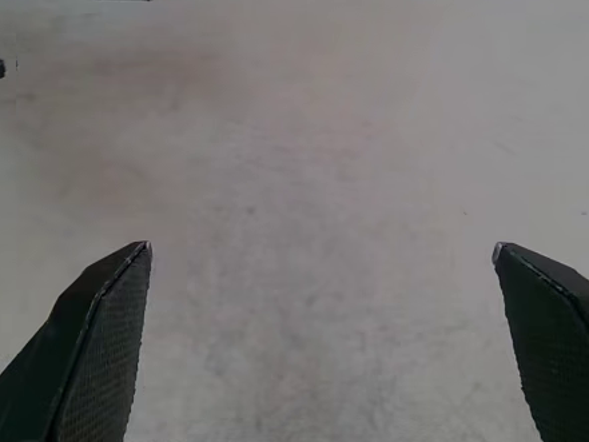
**Question:** Verify: the surface at x=537, y=306 has smaller depth from the camera than the surface at x=385, y=212.
A: Yes
B: No
**Answer:** A

**Question:** Which is nearer to us in this shot, the surface at x=132, y=355 or the surface at x=298, y=407?
A: the surface at x=132, y=355
B: the surface at x=298, y=407
**Answer:** A

**Question:** How far into the scene is the surface at x=295, y=226, counting from the camera?
A: 20.5 centimeters
B: 71.5 centimeters
C: 133.6 centimeters
D: 38.3 centimeters
**Answer:** A

**Question:** depth from camera for the surface at x=424, y=317
A: 33.8 centimeters
B: 9.8 centimeters
C: 18.2 centimeters
**Answer:** C

**Question:** What's the distance between the surface at x=537, y=306 and the surface at x=385, y=212?
A: 19.2 centimeters
B: 12.1 centimeters
C: 30.5 centimeters
D: 7.6 centimeters
**Answer:** B

**Question:** Compute the norm of the vector from the surface at x=132, y=355 to the surface at x=298, y=407.
A: 2.5 centimeters
B: 8.4 centimeters
C: 4.5 centimeters
**Answer:** B

**Question:** Looking at this photo, what's the depth of the surface at x=306, y=223?
A: 37.0 centimeters
B: 20.6 centimeters
C: 6.4 centimeters
D: 11.4 centimeters
**Answer:** B

